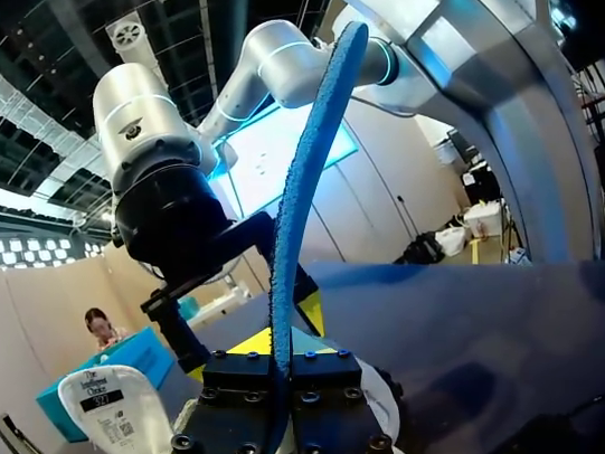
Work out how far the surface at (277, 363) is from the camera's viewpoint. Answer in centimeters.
Around 7.4 centimeters.
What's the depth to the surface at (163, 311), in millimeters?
155 millimeters from the camera.
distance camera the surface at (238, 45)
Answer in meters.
About 3.664 meters from the camera.
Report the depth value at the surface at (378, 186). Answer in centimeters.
I'd estimate 235.5 centimeters.
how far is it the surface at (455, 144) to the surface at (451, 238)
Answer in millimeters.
That's roughly 942 millimeters.
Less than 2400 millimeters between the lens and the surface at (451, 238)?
yep
